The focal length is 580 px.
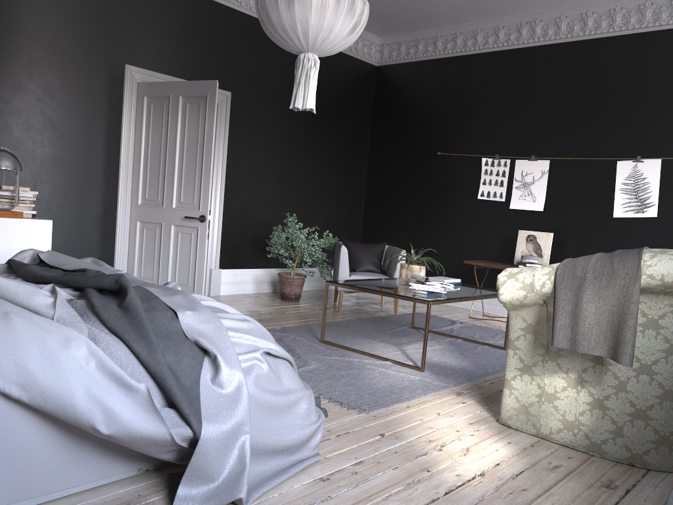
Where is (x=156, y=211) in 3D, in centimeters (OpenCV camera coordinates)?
(-193, -56, 623)

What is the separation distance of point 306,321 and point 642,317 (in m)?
3.76

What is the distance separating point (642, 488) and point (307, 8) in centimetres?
326

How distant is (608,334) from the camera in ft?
9.38

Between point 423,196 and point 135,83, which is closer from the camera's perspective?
point 135,83

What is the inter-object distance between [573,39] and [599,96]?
31.5 inches

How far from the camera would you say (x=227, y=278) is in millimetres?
7484

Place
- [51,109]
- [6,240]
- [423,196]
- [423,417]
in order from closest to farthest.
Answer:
[423,417] → [6,240] → [51,109] → [423,196]

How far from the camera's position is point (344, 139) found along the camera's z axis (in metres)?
8.84

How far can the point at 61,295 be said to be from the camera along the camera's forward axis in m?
2.36

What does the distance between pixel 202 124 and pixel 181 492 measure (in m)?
4.43

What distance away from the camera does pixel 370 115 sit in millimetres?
9228

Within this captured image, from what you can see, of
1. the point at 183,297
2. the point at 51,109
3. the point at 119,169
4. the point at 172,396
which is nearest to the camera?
the point at 172,396

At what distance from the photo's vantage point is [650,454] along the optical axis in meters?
2.97

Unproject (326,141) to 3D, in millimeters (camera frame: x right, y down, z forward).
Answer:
(-150, -1798, 8562)

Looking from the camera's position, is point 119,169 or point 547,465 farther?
point 119,169

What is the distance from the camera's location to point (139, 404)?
2.16m

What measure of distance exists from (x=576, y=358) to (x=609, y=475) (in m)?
0.60

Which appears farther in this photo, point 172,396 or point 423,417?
point 423,417

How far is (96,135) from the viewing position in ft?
19.8

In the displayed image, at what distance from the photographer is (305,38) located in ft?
12.6

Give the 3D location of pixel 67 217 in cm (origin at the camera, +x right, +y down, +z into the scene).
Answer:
(-273, -47, 590)

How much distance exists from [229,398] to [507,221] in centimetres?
612
